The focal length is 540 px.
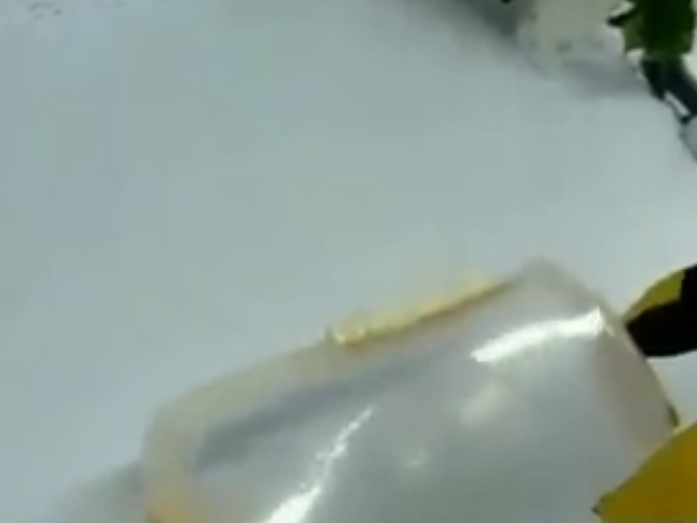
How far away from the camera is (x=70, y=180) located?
22.6 centimetres

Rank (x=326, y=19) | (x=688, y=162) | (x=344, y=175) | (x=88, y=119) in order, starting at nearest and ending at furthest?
(x=88, y=119) < (x=344, y=175) < (x=326, y=19) < (x=688, y=162)

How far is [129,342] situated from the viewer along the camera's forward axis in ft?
0.640

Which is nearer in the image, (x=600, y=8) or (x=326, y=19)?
(x=326, y=19)

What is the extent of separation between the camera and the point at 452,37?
45.1 centimetres

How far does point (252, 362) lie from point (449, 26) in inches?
15.16

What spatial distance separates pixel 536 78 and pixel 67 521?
19.52 inches

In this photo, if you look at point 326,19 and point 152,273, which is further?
point 326,19

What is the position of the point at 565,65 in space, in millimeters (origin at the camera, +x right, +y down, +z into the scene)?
(232, -216, 528)

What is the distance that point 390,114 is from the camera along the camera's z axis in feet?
1.119

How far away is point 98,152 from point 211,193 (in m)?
0.061

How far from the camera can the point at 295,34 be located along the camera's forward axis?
36.0 centimetres

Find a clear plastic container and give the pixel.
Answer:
(390, 465)

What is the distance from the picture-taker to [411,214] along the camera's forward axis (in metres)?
0.292

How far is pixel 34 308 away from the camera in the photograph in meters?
0.187

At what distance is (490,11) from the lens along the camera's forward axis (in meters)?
0.535

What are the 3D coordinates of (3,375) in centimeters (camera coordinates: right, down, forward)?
(-12.7, 3.9, 16.8)

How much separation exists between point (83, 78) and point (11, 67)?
0.046m
